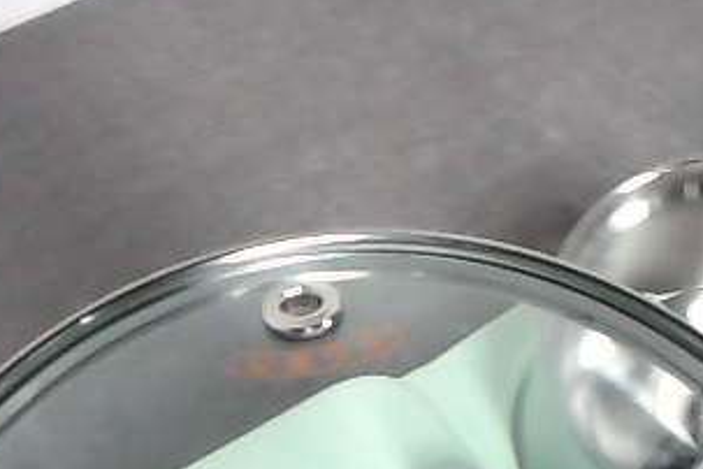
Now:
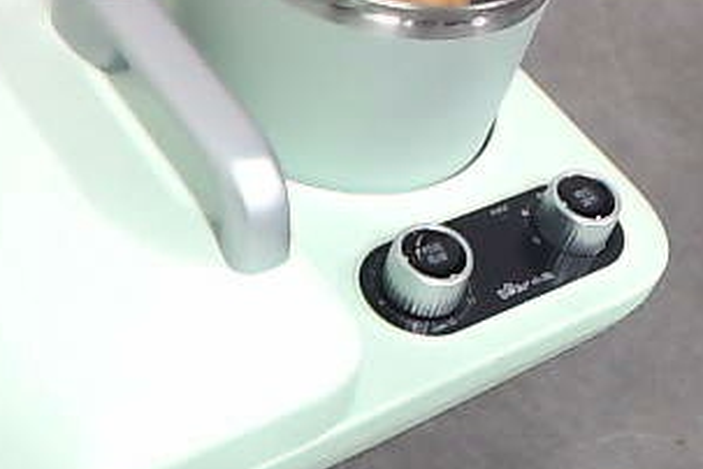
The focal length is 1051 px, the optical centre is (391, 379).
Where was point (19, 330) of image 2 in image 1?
out of view
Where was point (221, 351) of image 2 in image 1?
out of view
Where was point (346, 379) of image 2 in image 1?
out of view
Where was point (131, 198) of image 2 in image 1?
out of view
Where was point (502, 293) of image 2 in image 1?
out of view
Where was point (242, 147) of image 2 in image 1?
out of view
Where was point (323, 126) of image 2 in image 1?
out of view
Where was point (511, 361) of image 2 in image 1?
out of view
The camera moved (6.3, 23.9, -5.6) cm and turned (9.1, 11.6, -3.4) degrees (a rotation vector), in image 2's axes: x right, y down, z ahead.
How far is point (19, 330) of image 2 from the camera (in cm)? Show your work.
Match in image 1: out of view, so can't triangulate
Depth ≈ 32.8 cm
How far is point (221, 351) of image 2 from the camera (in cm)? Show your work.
Match in image 1: out of view, so can't triangulate
Depth ≈ 34.3 cm
